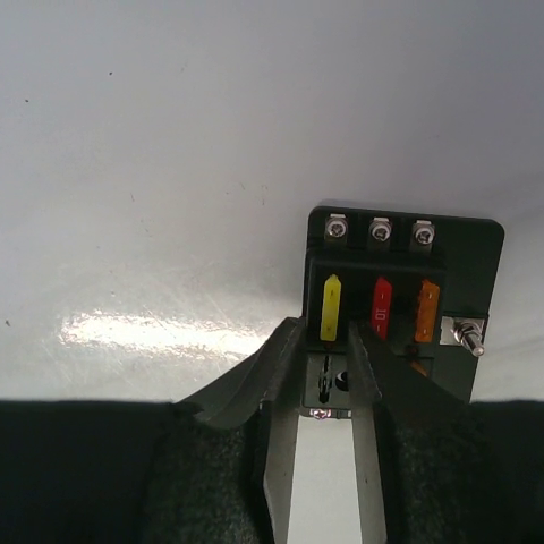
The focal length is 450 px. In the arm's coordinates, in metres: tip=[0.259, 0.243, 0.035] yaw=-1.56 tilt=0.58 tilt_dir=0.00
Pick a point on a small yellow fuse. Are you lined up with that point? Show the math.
Small yellow fuse: at (332, 288)
Going straight down, the gripper lands at: (317, 328)
Gap right in the picture ≈ 0.005 m
Gap up in the picture ≈ 0.014 m
Picture right, in the arm's axes = (cos(yaw), sin(yaw)) = (cos(-1.56), sin(-1.56)) = (0.011, -1.000)
Picture up, in the arm's axes = (-sin(yaw), cos(yaw)) = (1.000, 0.011)
Move = gap right · picture right + gap up · picture up = 0.005 · (0.011, -1.000) + 0.014 · (1.000, 0.011) = (0.014, -0.005) m
Goal = tip + move = (0.259, 0.243) + (0.014, -0.005) = (0.273, 0.238) m
Distance to move = √(0.014² + (-0.005)²) = 0.015 m
Lined up (within 0.02 m)? 0.015 < 0.02, so yes
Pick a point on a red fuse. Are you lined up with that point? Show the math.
Red fuse: at (382, 291)
Going straight down, the gripper lands at: (317, 328)
Gap right in the picture ≈ 0.021 m
Gap up in the picture ≈ 0.013 m
Picture right, in the arm's axes = (cos(yaw), sin(yaw)) = (cos(-1.56), sin(-1.56)) = (0.011, -1.000)
Picture up, in the arm's axes = (-sin(yaw), cos(yaw)) = (1.000, 0.011)
Move = gap right · picture right + gap up · picture up = 0.021 · (0.011, -1.000) + 0.013 · (1.000, 0.011) = (0.013, -0.021) m
Goal = tip + move = (0.259, 0.243) + (0.013, -0.021) = (0.272, 0.222) m
Distance to move = √(0.013² + (-0.021)²) = 0.025 m
Lined up (within 0.02 m)? 0.025 ≥ 0.02, so no
